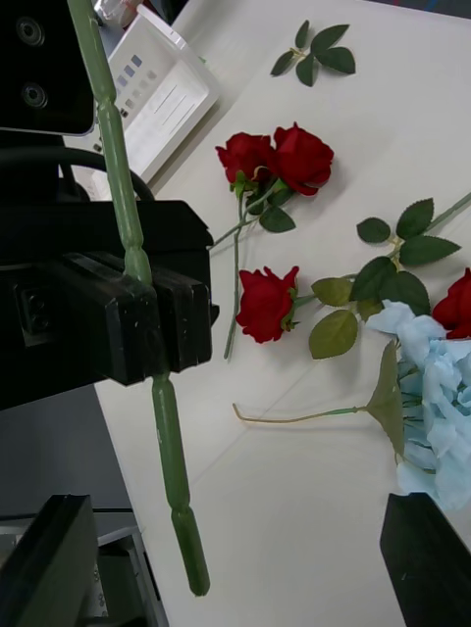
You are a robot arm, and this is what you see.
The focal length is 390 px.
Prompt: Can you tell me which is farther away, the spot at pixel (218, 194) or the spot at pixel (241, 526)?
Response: the spot at pixel (218, 194)

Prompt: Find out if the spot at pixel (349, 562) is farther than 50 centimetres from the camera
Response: no

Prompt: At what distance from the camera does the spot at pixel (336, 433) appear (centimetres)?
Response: 39.2 centimetres

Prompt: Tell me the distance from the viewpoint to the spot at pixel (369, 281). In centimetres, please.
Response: 40.3 centimetres

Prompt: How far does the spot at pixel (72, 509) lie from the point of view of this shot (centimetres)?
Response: 9.5 centimetres

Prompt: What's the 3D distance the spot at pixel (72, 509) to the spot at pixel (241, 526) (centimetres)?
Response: 38.4 centimetres

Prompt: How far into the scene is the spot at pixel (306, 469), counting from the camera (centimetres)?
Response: 40.0 centimetres

